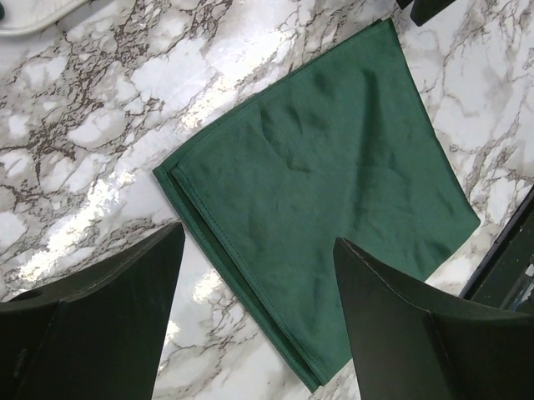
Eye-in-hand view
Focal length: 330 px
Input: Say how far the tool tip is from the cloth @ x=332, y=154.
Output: Something like 168 millimeters.
